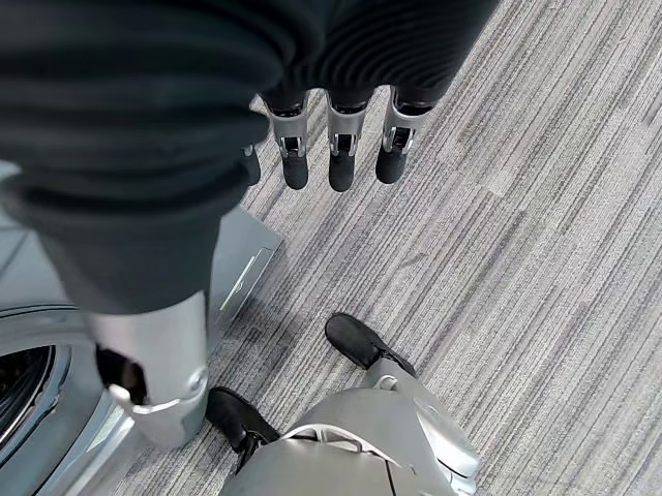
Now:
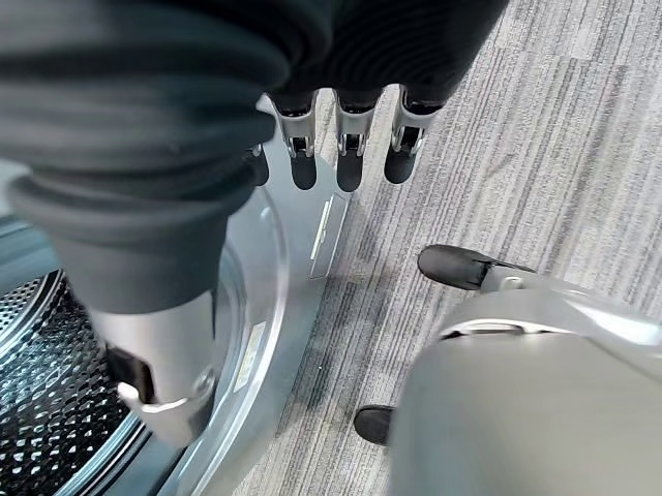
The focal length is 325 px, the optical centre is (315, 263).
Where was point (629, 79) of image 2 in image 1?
[524, 223]
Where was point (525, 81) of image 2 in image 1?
[450, 196]
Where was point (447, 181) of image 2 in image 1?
[367, 259]
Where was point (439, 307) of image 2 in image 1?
[331, 372]
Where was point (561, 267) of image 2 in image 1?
[436, 360]
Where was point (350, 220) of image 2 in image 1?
[272, 267]
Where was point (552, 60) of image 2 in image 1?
[475, 187]
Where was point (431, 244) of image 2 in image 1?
[340, 312]
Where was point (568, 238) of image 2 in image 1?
[447, 337]
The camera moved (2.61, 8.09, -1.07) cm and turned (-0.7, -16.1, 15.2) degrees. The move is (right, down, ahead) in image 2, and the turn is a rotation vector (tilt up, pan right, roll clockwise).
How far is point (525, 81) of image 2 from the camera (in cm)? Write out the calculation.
Same point in image 1: (450, 196)
Lens distortion: small
Corrected for the turn = (450, 196) rotated by (0.7, 16.1, -15.2) degrees = (545, 128)
Parallax in y = 128 - 81 = 47 px
Pixels from centre = 128 - 263 = -135 px
Depth = (focal length * move down - pixels from centre * move ahead) / parallax = (325 * 8.09 - (-135) * (-1.07)) / 47 = (2629.25 - 144.45) / 47 = 2484.8 / 47 = 52.9 cm
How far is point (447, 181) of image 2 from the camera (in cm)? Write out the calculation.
Same point in image 1: (367, 259)
Lens distortion: small
Corrected for the turn = (367, 259) rotated by (0.7, 16.1, -15.2) degrees = (463, 227)
Parallax in y = 227 - 181 = 46 px
Pixels from centre = 227 - 263 = -36 px
Depth = (focal length * move down - pixels from centre * move ahead) / parallax = (325 * 8.09 - (-36) * (-1.07)) / 46 = (2629.25 - 38.52) / 46 = 2590.73 / 46 = 56.3 cm
